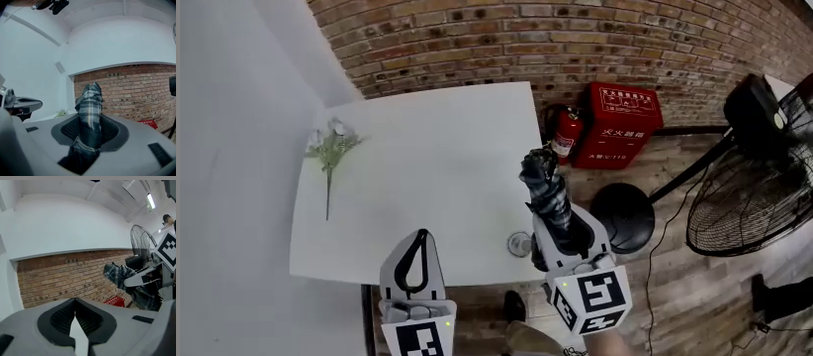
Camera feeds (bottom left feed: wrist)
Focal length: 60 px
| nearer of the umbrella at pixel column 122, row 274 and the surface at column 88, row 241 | umbrella at pixel column 122, row 274 |
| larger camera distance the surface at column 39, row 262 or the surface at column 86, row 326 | surface at column 39, row 262 |
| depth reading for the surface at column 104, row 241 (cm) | 120.8 |
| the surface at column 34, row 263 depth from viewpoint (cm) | 67.6 |
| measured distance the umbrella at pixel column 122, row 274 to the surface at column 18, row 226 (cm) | 124.6 |
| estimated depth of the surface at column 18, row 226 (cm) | 48.6 |
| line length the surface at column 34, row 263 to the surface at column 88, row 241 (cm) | 87.5 |
